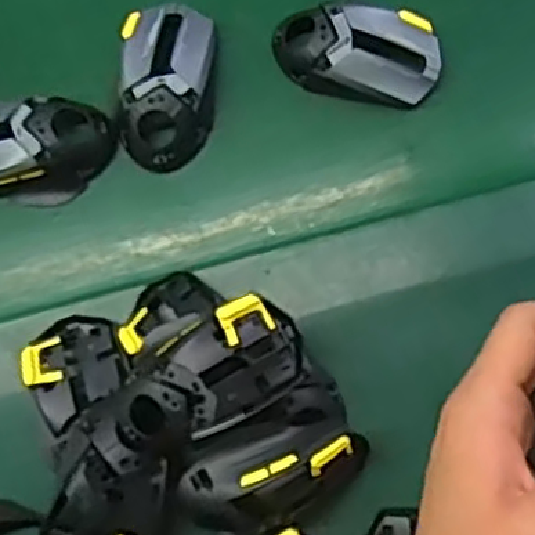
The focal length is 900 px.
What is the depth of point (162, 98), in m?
0.619
